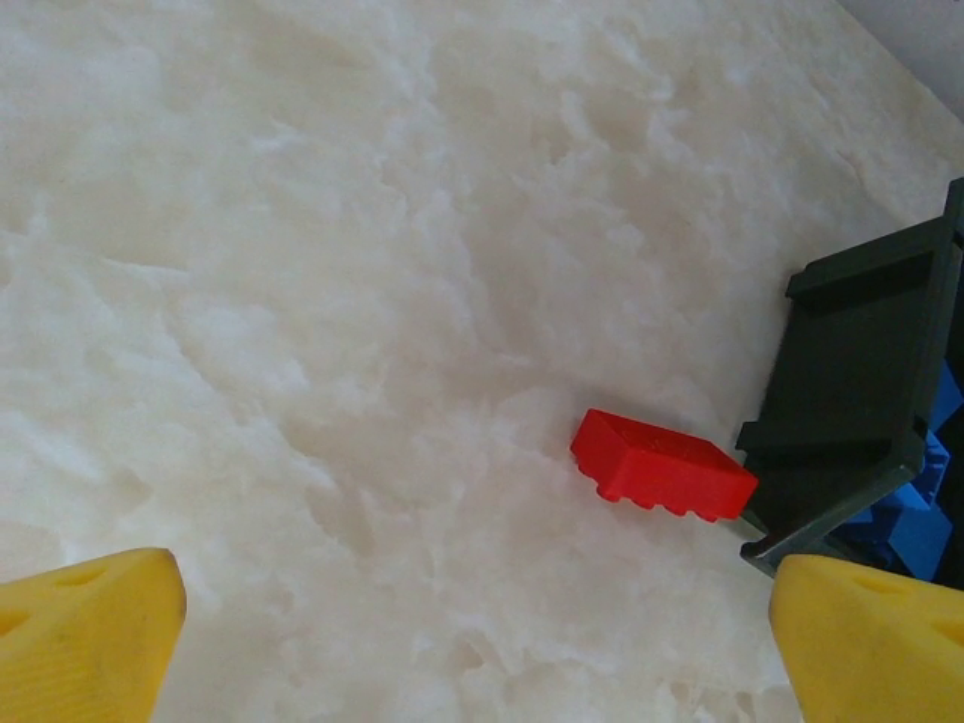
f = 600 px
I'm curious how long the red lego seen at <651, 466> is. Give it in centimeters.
7.0 centimeters
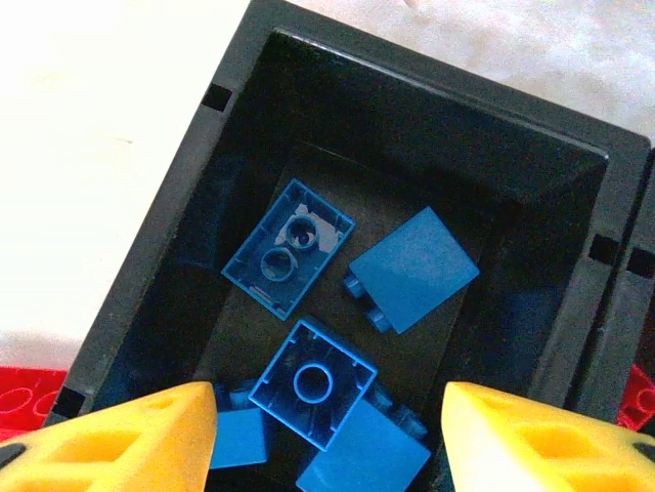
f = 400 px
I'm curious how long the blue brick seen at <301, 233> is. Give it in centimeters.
4.8 centimeters
